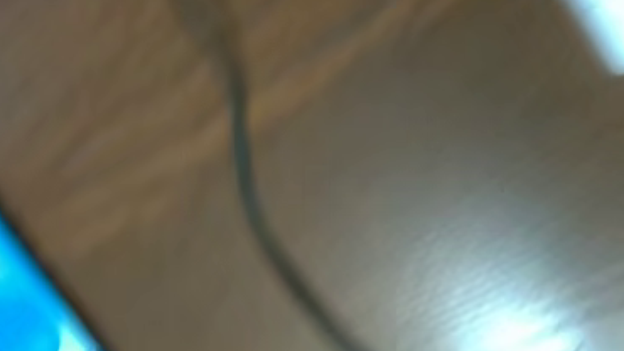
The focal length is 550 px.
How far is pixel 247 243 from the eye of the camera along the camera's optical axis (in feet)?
0.99

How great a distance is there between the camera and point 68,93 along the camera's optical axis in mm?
316

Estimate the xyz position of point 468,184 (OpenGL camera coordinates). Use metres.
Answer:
(0.075, -0.004, -0.255)

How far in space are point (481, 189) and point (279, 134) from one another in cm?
10.4

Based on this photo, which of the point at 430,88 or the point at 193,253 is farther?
the point at 193,253

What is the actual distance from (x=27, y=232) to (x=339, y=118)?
208mm

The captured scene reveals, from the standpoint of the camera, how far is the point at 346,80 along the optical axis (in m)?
0.26

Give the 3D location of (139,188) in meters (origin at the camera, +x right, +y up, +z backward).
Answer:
(-0.093, -0.007, -0.317)

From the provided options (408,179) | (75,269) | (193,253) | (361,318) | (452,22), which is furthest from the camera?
(75,269)

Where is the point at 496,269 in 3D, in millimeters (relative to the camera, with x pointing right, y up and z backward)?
(92, -46, -260)

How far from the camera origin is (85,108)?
315 mm

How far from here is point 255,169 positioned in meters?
0.29

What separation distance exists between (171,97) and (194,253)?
3.40 inches

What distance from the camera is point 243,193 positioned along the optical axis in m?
0.30

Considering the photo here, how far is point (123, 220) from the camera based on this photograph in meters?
0.33

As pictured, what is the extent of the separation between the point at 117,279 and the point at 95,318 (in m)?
0.03

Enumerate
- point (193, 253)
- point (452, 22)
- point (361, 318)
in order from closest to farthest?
point (452, 22)
point (361, 318)
point (193, 253)

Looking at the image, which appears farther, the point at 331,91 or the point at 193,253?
the point at 193,253

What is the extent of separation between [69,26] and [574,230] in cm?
27.4

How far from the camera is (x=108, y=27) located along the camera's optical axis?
0.980ft

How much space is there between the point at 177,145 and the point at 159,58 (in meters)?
0.04

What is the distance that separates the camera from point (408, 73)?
25.3 centimetres
